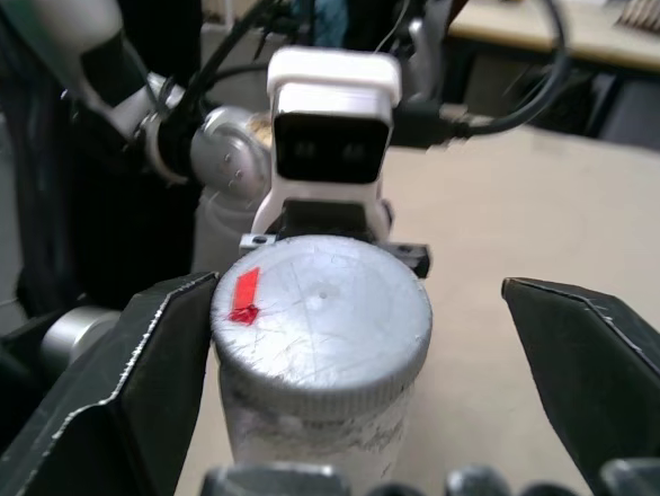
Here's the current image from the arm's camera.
Along the camera's viewing axis, the lid at (320, 317) is 3.4 inches out.
The 3D distance between pixel (299, 180) and the lid at (320, 317) comes to 4.1 inches.
From where the picture was taken, pixel (349, 207) is about 7.5 inches away.
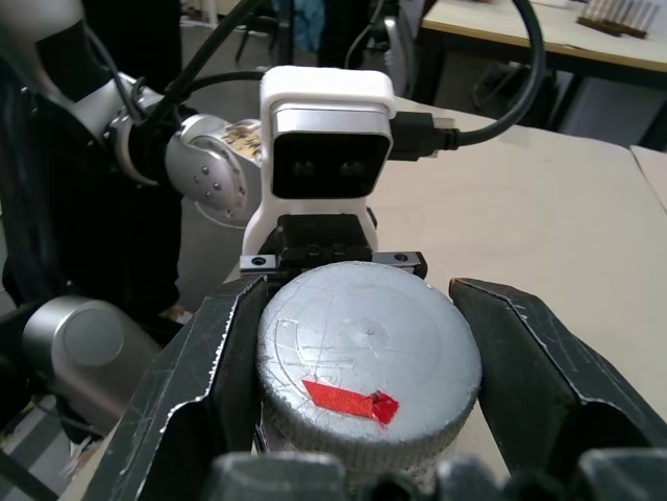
Along the camera's viewing axis, the lid at (365, 355) is 3.1 inches out.
The 3D distance between the lid at (365, 355) and pixel (527, 372) comes to 1.1 inches.
From where the picture was taken, pixel (507, 320) is about 3.0 inches away.
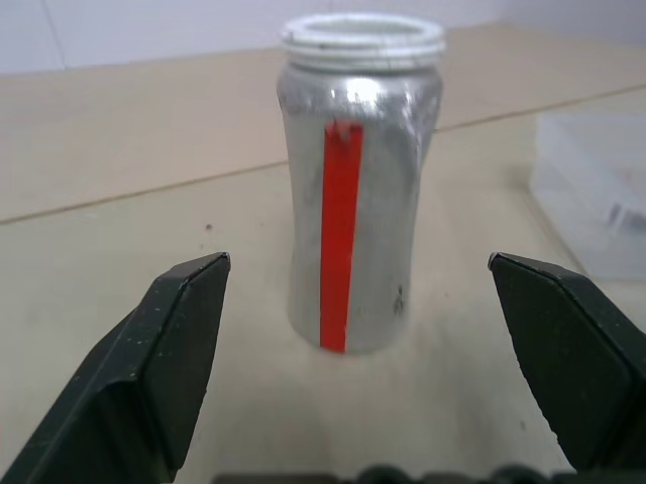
Along the camera's viewing axis, the jar at (358, 182) is 4.7 inches out.
The 3D distance between pixel (40, 433) and the jar at (358, 182) comes to 3.7 inches.
From where the picture was taken, pixel (555, 256) is about 8.4 inches away.
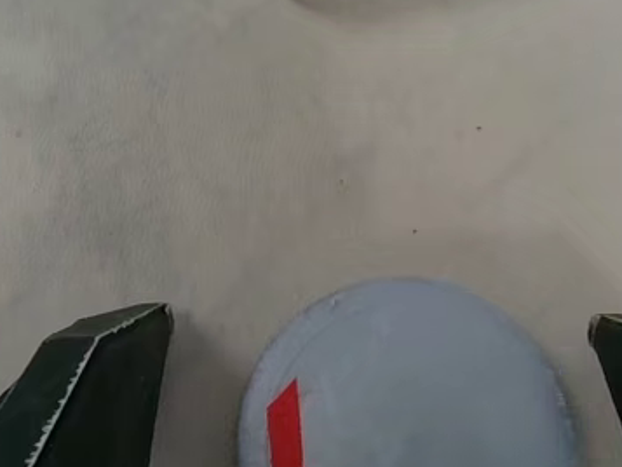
Along the camera's viewing axis, pixel (18, 236) is 4.5 inches out.
The 3D distance between pixel (316, 101) and pixel (18, 236) comes to 2.2 inches.
From where the picture was taken, pixel (316, 101) is about 5.0 inches away.
